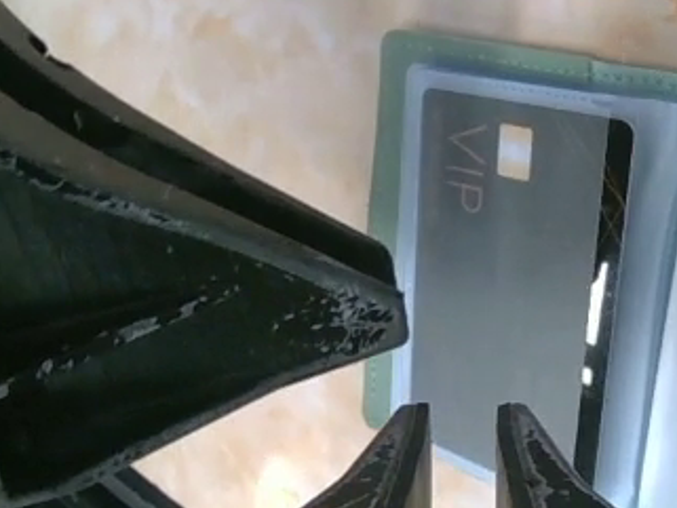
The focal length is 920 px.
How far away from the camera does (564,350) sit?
0.19 m

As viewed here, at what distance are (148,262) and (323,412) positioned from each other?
12.3cm

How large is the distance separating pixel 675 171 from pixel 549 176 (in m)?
0.03

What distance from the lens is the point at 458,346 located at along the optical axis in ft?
0.71

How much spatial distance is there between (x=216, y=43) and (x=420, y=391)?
122 millimetres

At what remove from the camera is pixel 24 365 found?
0.537 feet

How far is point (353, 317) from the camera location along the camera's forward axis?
179 mm

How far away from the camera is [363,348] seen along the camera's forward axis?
18.3 centimetres

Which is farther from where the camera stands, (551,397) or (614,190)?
(551,397)

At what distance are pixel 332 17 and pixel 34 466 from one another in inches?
5.18

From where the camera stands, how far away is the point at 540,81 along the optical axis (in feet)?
0.61

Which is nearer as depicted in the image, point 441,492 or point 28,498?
point 28,498

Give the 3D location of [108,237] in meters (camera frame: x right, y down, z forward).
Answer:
(-0.038, -0.003, 0.162)

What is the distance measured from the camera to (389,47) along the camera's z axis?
22.6 cm

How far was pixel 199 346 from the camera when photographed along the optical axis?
17.5cm

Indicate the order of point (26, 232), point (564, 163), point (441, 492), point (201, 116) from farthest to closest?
1. point (201, 116)
2. point (441, 492)
3. point (564, 163)
4. point (26, 232)

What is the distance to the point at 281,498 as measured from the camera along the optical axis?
302mm

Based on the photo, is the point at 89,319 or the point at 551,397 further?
the point at 551,397

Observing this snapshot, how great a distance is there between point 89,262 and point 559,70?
100 mm

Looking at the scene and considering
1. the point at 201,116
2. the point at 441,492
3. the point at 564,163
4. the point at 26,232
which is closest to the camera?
the point at 26,232

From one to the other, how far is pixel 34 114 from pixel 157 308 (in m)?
0.04

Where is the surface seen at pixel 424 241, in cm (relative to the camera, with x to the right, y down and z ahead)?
(2.1, -0.3, 21.8)

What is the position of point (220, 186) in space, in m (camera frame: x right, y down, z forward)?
(-0.022, -0.013, 0.182)
